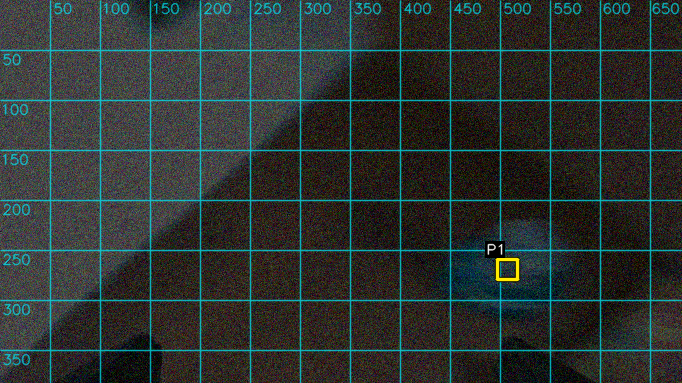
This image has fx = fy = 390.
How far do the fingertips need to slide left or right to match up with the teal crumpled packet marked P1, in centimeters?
15.1 cm right.
